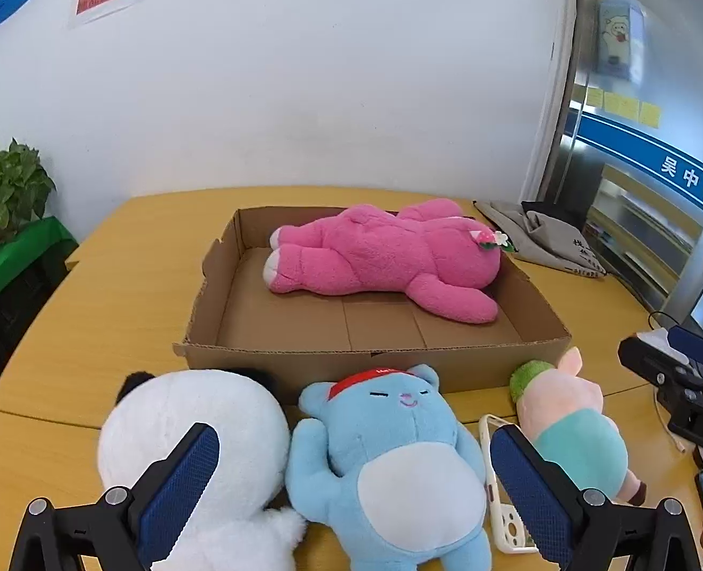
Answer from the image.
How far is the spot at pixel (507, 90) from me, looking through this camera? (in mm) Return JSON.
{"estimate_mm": 825}

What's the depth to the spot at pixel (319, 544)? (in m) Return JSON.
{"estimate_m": 0.209}

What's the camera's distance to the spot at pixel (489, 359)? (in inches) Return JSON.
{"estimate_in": 12.9}

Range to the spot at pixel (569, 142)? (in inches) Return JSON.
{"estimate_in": 35.1}

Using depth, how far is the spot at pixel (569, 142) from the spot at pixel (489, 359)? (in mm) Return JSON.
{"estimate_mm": 1030}

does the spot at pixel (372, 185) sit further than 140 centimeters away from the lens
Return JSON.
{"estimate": false}

